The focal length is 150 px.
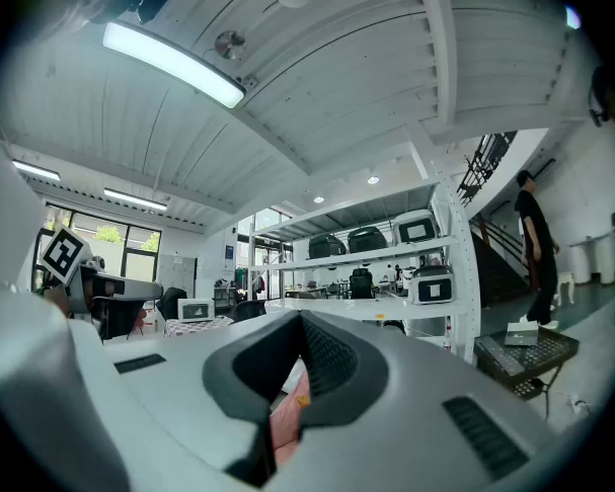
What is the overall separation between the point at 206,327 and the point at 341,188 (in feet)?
17.958

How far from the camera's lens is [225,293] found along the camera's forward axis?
13.275ft

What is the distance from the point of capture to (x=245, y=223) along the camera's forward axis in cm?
520.0

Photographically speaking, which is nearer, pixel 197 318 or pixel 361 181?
pixel 197 318

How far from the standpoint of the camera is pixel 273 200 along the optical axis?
244.7 cm

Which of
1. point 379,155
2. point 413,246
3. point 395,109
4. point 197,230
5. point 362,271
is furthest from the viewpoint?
point 197,230

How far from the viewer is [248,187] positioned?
7.953 feet

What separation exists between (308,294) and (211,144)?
224.0 cm

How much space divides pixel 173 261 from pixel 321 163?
3964 millimetres

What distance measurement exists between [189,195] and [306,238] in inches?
88.77

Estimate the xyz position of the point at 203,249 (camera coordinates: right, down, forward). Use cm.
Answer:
(-300.4, 13.1, 388.2)

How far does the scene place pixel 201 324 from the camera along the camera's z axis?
4.690 ft

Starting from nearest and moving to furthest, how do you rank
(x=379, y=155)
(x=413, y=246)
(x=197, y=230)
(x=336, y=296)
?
1. (x=413, y=246)
2. (x=379, y=155)
3. (x=197, y=230)
4. (x=336, y=296)

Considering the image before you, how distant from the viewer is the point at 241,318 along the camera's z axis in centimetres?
102.4

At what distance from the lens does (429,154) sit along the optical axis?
1.118 m

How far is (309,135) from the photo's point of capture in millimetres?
1498

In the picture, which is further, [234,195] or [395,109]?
[234,195]

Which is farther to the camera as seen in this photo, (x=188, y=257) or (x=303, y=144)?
(x=188, y=257)

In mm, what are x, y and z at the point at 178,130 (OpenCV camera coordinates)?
(-1443, -1285, 1114)

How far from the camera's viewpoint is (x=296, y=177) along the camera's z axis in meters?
2.133

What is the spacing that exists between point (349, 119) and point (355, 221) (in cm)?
109.8

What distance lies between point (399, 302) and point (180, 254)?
15.430ft

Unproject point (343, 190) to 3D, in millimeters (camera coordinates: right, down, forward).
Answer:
(1339, -2006, 5279)
